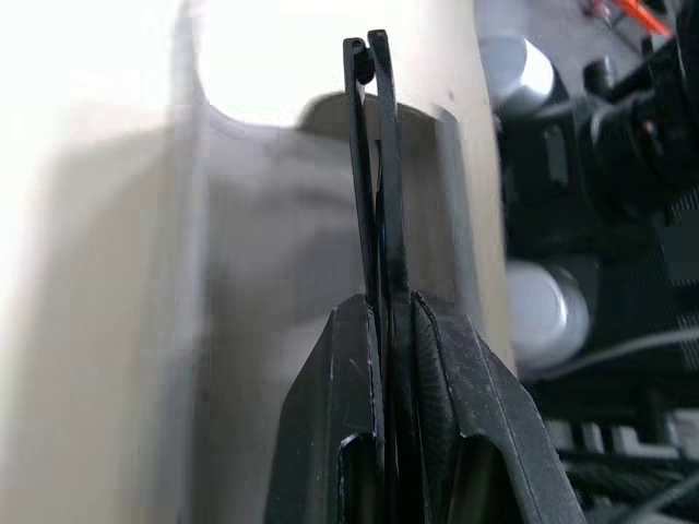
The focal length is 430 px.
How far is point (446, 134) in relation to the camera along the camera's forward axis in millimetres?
177

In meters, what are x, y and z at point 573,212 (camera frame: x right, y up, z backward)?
(0.164, 0.040, -0.313)

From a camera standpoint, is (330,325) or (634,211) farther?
(634,211)

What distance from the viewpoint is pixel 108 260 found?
0.112 meters

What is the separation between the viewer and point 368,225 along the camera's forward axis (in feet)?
0.320

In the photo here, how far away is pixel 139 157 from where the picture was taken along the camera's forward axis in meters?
0.122

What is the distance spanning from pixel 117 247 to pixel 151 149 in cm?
3.1

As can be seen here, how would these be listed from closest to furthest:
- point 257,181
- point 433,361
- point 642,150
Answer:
point 433,361, point 257,181, point 642,150

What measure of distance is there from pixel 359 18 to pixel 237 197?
0.101 meters

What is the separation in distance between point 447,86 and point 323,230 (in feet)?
0.318

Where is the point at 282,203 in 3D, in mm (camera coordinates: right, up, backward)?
(-22, 20, -136)

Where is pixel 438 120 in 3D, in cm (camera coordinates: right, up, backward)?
(3.6, 6.1, -17.7)

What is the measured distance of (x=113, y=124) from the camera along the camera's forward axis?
0.122 meters

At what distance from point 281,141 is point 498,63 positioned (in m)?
0.326

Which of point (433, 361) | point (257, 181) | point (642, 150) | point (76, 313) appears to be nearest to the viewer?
point (433, 361)

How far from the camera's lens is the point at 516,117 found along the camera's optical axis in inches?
15.22

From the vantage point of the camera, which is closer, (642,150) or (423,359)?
(423,359)

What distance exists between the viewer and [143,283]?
0.372 feet

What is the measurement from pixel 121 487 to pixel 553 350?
302 millimetres

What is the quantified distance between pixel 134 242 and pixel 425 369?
0.087 meters

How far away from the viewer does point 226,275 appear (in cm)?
12.2

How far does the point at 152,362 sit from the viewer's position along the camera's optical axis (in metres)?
0.108

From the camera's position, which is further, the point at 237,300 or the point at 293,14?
the point at 293,14
